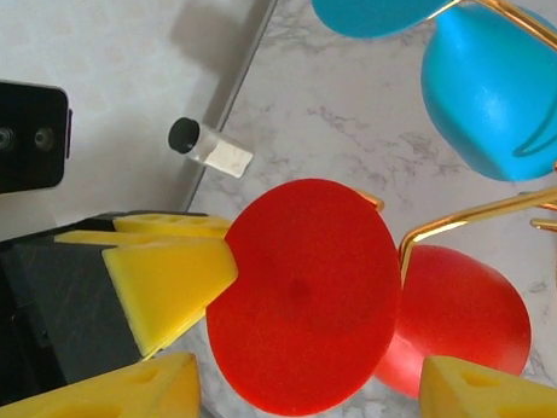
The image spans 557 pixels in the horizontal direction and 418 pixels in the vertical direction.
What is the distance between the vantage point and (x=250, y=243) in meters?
0.163

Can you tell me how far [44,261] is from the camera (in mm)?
158

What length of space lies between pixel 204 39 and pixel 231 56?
0.058 meters

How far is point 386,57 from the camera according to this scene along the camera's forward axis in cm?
53.5

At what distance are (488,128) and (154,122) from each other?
1.844ft

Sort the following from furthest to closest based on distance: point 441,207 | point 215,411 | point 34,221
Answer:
point 215,411 > point 441,207 > point 34,221

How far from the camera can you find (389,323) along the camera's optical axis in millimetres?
133

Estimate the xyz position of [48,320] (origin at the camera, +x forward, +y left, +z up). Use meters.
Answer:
(0.160, 0.075, -0.036)

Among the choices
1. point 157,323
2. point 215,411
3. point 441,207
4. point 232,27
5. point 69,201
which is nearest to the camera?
point 157,323

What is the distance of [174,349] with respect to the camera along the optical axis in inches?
25.33

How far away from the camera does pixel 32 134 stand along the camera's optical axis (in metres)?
0.185

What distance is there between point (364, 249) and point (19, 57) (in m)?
0.560

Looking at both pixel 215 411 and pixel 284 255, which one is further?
pixel 215 411

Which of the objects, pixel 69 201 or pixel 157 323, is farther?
pixel 69 201

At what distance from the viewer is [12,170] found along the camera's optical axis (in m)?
0.180

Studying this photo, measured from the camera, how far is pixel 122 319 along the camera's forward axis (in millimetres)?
150

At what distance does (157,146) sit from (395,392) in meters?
0.483

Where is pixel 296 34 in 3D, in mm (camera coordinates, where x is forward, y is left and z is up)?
(643, -25, 239)

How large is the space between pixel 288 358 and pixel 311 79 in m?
0.505

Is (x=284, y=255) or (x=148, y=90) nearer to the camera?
(x=284, y=255)

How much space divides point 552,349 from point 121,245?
35.1 cm

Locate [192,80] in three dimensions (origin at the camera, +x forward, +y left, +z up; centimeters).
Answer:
(72.6, 13.0, 19.6)

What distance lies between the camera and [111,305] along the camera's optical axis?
151mm
